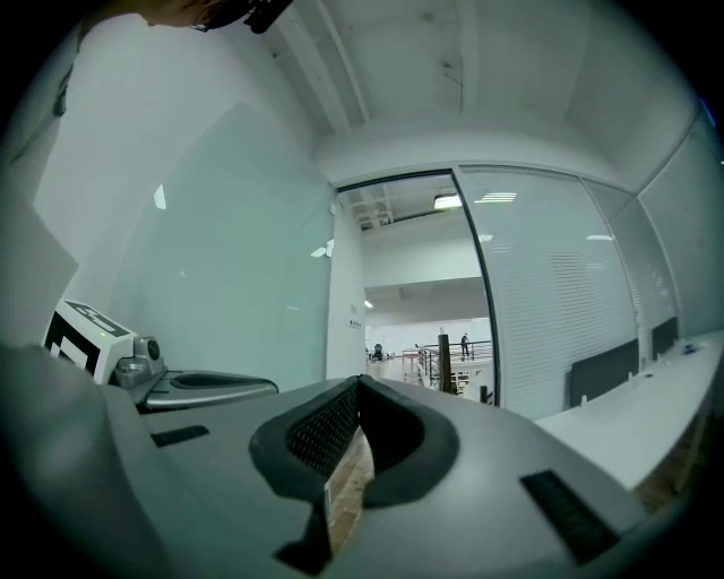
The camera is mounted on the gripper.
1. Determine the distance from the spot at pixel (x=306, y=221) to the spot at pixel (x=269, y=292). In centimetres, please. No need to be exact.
65
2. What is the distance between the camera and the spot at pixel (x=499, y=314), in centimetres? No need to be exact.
69
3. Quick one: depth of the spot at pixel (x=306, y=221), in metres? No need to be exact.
1.26
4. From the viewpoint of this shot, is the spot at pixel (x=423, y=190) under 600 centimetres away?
yes
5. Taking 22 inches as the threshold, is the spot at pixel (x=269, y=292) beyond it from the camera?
yes
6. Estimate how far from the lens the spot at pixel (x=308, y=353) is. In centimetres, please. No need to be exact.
93
